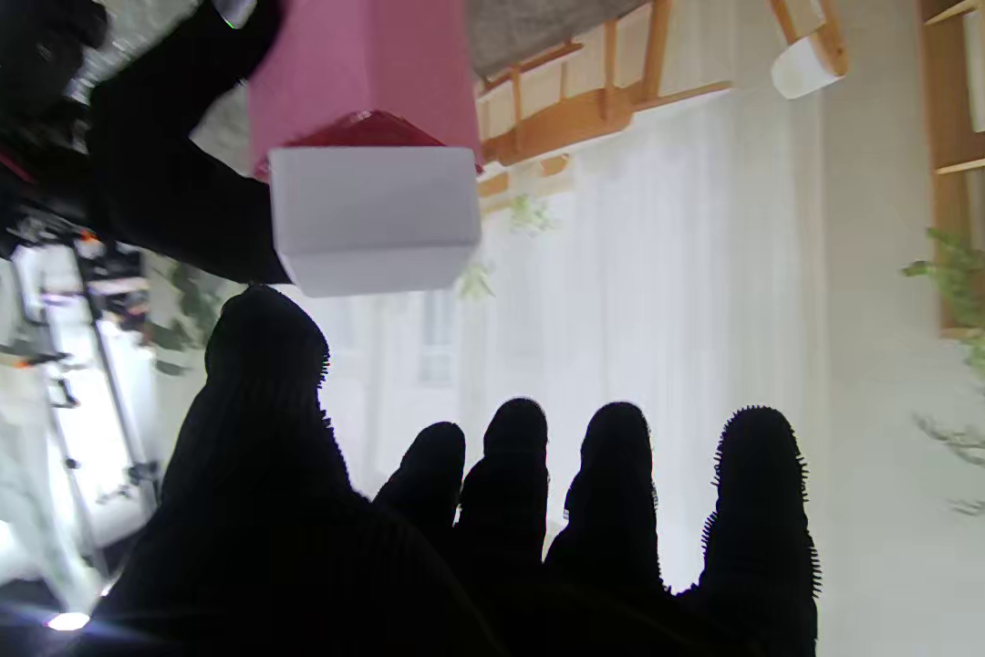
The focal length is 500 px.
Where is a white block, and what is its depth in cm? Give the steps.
Position in the image: (376, 206)
Opposite edges: (273, 224), (479, 212)
Size in pixels = √((479 − 273)² + (224 − 212)²) = 206 px
Actual size ≈ 6.1 cm
Distance = focal length × actual size ÷ size in pixels = 500 × 6.1 ÷ 206 = 14.8 cm
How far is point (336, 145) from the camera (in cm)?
15.4
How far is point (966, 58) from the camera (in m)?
0.333
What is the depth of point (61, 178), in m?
0.177
